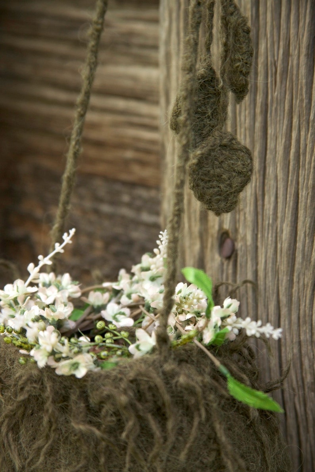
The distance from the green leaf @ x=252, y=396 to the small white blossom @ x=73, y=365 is 10.2 cm.
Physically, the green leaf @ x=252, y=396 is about 3.5 cm in length.
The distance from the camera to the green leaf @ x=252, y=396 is 38.7 cm.
